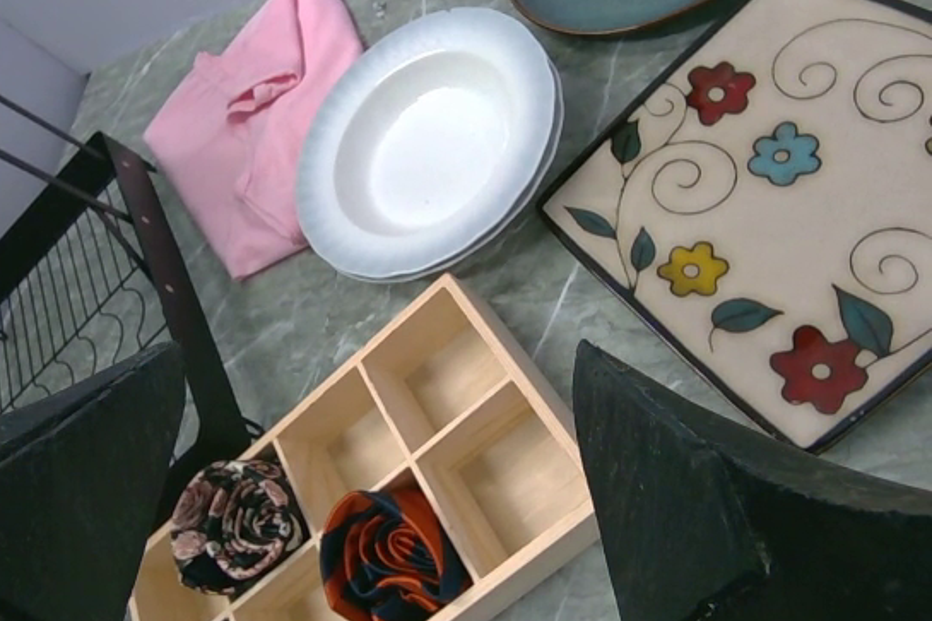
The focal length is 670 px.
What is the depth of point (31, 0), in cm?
83.4
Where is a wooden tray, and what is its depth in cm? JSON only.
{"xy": [412, 430], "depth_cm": 40.0}
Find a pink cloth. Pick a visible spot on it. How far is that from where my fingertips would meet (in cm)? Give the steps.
Where the fingertips would meet: pixel (373, 360), depth ≈ 14.9 cm
Pink cloth: pixel (226, 136), depth ≈ 66.3 cm
Ahead = object depth − fingertip depth = 66.3 − 14.9 = 51.4 cm
Right of the fingertips ≈ -16.3 cm
Down from the fingertips ≈ -15.8 cm
Distance = √(ahead² + right² + down²) = √(51.4² + (-16.3)² + (-15.8)²) = 56.2 cm
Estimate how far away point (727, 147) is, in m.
0.39
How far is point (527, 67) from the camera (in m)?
0.43
